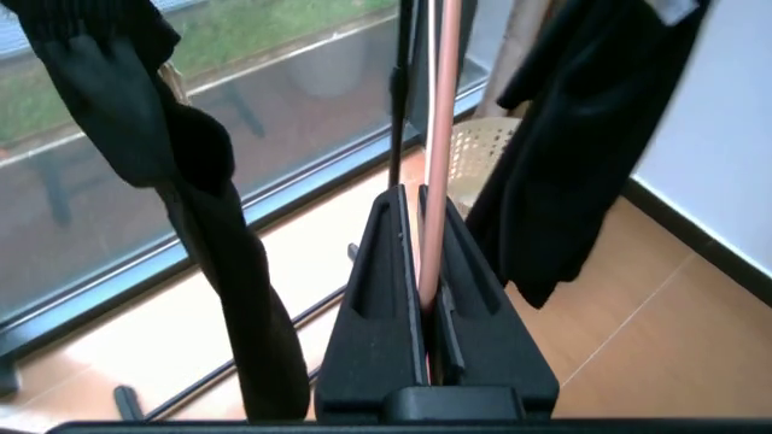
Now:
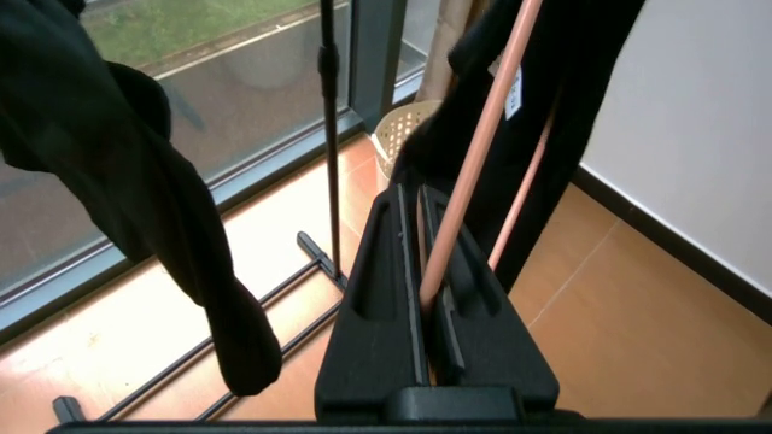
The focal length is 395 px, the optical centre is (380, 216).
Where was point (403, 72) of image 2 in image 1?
[462, 87]
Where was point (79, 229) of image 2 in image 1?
[147, 227]
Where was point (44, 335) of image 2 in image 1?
[109, 325]
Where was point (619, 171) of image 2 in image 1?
[696, 200]
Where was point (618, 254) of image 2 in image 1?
[690, 290]
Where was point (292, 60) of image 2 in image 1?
[354, 72]
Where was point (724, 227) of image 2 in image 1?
out of view
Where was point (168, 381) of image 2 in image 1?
[216, 381]
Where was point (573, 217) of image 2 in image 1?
[641, 248]
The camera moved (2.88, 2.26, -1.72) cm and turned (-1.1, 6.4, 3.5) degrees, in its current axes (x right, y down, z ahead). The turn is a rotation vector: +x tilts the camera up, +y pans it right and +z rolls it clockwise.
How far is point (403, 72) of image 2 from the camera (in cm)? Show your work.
Match in image 1: (462, 87)
Lens distortion: small
Corrected for the turn = (462, 87) rotated by (1.1, -6.4, -3.5) degrees = (409, 77)
Parallax in x = 409 - 403 = 6 px, too small to triangulate
Depth by eye ≈ 165.8 cm
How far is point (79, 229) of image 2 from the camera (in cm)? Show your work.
Match in image 1: (147, 227)
Lens distortion: small
Corrected for the turn = (147, 227) rotated by (1.1, -6.4, -3.5) degrees = (84, 237)
Parallax in y = 237 - 229 = 8 px, too small to triangulate
Depth by eye ≈ 112.2 cm
